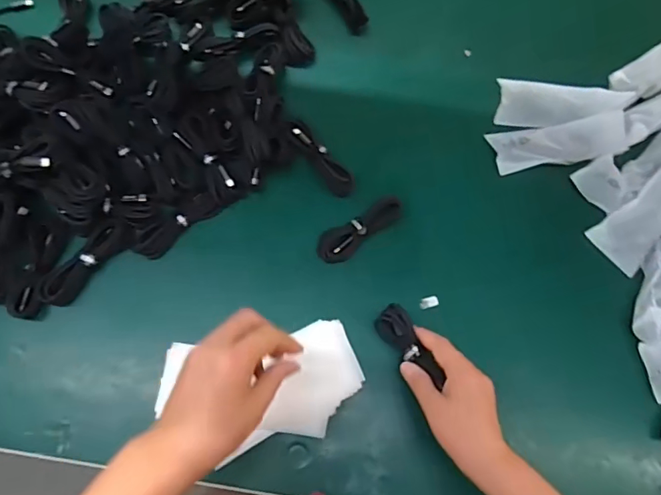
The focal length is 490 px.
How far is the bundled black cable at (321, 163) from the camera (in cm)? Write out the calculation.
Edge pixels: (289, 122), (350, 194)
True span ≈ 11.0 cm
Span in the image = √((350 - 289)² + (194 - 122)²) = 94 px
Distance = focal length · true span / span in the image = 490 · 11.0 / 94 = 57.3 cm
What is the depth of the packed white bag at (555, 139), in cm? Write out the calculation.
Edge pixels: (497, 154), (625, 131)
True span ≈ 15.6 cm
Span in the image = √((625 - 497)² + (154 - 131)²) = 130 px
Distance = focal length · true span / span in the image = 490 · 15.6 / 130 = 58.8 cm
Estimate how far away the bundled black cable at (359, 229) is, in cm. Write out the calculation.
Edge pixels: (318, 256), (401, 207)
True span ≈ 10.9 cm
Span in the image = √((401 - 318)² + (256 - 207)²) = 96 px
Distance = focal length · true span / span in the image = 490 · 10.9 / 96 = 55.6 cm
